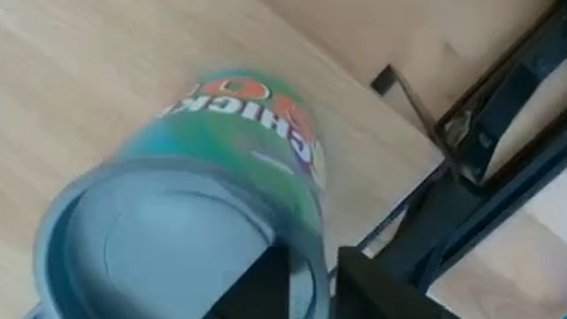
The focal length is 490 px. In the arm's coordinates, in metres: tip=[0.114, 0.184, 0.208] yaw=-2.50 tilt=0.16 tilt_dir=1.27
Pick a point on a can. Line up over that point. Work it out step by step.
Can: at (161, 224)
Going straight down, the gripper lands at: (325, 143)
Gap right in the picture ≈ -0.036 m
Gap up in the picture ≈ 0.005 m, after correcting for the viewing angle (in raw pixels, the point is below the landing spot)
Picture right, in the arm's axes = (cos(yaw), sin(yaw)) = (cos(-2.50), sin(-2.50)) = (-0.801, -0.598)
Picture up, in the arm's axes = (-sin(yaw), cos(yaw)) = (0.598, -0.801)
Move = gap right × picture right + gap up × picture up = -0.036 × (-0.801, -0.598) + 0.005 × (0.598, -0.801) = (0.032, 0.018) m
Target = tip + move = (0.114, 0.184) + (0.032, 0.018) = (0.146, 0.202) m
Distance to move = √(0.032² + 0.018²) = 0.037 m
Lined up before moving (within 0.02 m)? 0.037 ≥ 0.02, so no
